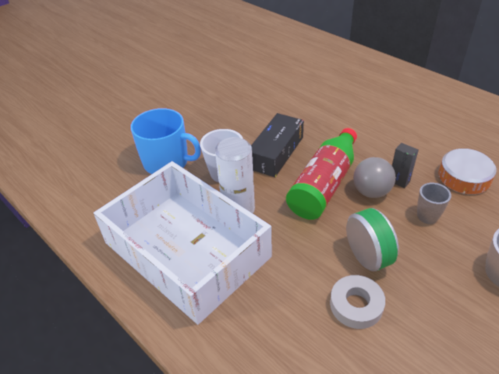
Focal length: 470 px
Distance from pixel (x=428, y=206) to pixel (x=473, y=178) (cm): 11.4
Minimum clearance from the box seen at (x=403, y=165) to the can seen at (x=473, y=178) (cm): 5.1
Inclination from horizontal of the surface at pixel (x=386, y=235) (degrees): 36
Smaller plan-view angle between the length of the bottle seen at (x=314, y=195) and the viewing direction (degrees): 32
